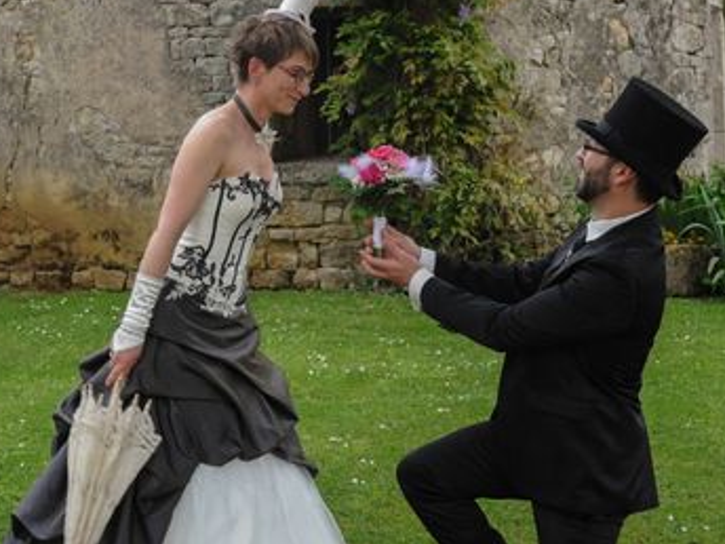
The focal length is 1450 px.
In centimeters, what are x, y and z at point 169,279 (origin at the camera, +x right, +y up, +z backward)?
(-53, -2, -399)

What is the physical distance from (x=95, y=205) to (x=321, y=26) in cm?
225

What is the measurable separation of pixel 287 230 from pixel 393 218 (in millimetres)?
972

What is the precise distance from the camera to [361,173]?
4053 millimetres

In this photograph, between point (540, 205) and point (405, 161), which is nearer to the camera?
point (405, 161)

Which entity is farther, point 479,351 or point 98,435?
point 479,351

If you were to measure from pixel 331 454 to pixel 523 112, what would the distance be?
5121 millimetres

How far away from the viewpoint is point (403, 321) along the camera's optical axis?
31.1 ft

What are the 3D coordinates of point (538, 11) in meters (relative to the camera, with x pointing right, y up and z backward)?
(1.30, 1.93, -10.80)

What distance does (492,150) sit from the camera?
34.7ft

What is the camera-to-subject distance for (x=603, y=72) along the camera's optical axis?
36.3ft

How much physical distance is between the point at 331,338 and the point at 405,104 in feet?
7.01

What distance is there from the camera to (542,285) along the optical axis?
3839 mm

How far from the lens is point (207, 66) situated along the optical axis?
426 inches

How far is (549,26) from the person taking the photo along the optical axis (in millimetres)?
10866

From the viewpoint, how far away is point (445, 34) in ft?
33.6

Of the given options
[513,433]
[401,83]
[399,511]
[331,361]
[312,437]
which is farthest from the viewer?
[401,83]

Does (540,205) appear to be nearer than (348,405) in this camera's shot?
No

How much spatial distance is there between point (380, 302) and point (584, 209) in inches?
67.8

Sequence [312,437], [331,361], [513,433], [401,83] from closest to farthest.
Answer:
[513,433], [312,437], [331,361], [401,83]

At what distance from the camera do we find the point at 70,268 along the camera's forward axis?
36.7 ft

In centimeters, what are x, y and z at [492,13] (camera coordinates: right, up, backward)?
(95, 190, -1068)

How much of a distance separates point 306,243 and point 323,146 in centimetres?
121
